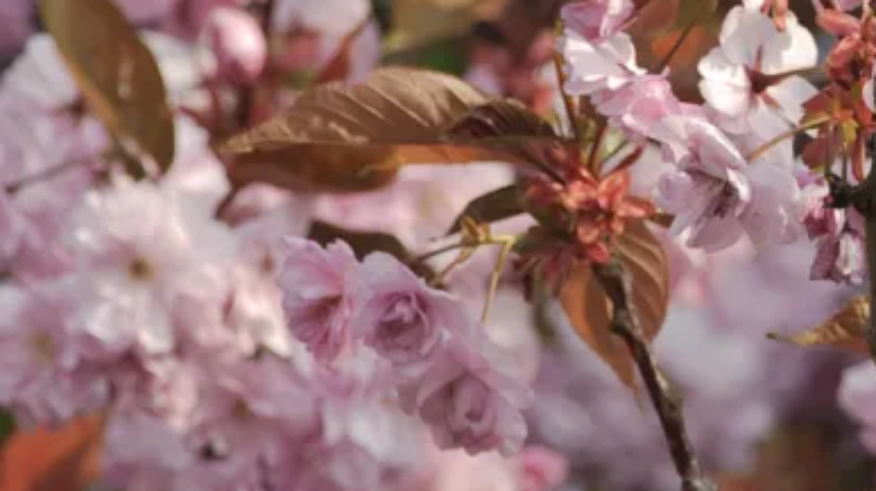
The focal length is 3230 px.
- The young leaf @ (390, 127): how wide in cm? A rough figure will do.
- 3 cm
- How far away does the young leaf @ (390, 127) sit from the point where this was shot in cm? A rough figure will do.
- 101 cm
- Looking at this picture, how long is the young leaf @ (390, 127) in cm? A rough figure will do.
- 10 cm
